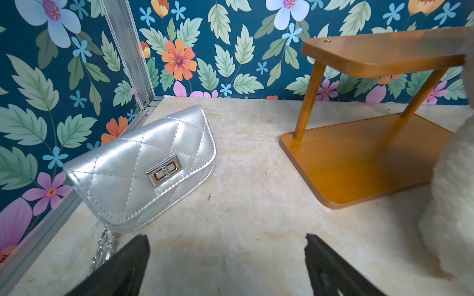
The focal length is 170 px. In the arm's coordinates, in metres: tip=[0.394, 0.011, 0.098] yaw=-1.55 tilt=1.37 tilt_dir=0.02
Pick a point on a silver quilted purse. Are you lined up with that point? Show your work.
Silver quilted purse: at (143, 166)
Where the gripper would land if it went straight down: (231, 287)
Gap right in the image ≈ -0.084 m
Gap up in the image ≈ 0.074 m
Image right, in the arm's axes = (cos(yaw), sin(yaw)) = (cos(-1.55), sin(-1.55)) = (0.021, -1.000)
Image up, in the arm's axes = (-sin(yaw), cos(yaw)) = (1.000, 0.021)
Move = gap right × image right + gap up × image up = -0.084 × (0.021, -1.000) + 0.074 × (1.000, 0.021) = (0.072, 0.086) m
Target = tip + move = (0.394, 0.011) + (0.072, 0.086) = (0.466, 0.097) m
Length of the move = √(0.072² + 0.086²) = 0.112 m
Lined up (within 0.02 m)? 0.112 ≥ 0.02, so no
